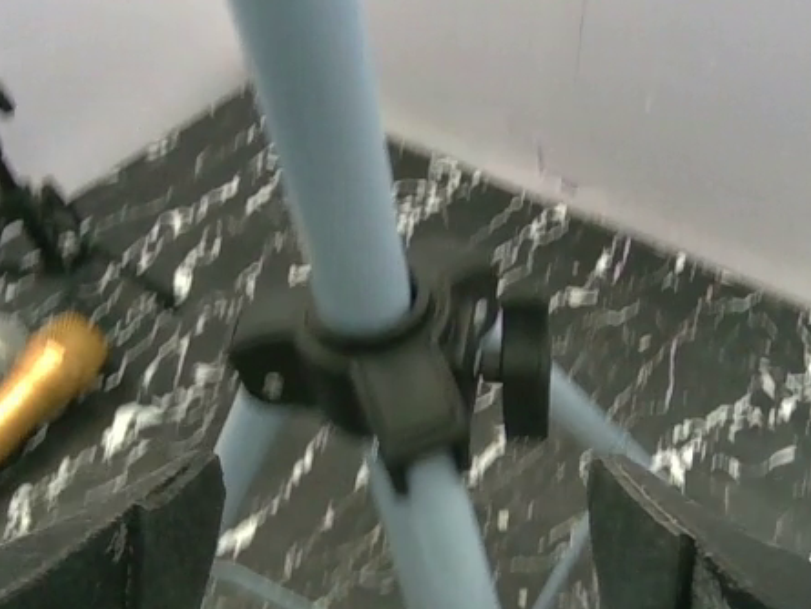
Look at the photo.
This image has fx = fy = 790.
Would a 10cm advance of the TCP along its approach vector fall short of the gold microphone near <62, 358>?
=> yes
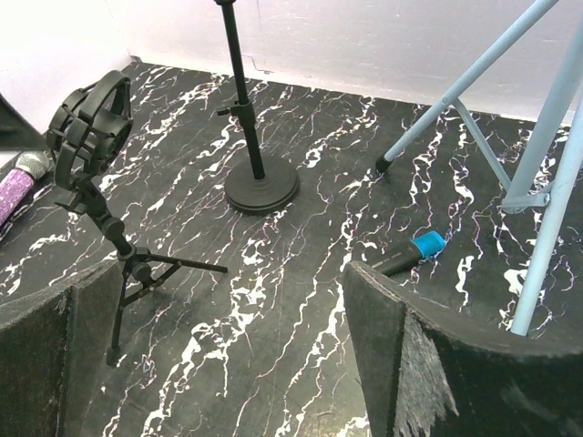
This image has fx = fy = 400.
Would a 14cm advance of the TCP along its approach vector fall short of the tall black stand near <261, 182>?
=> yes
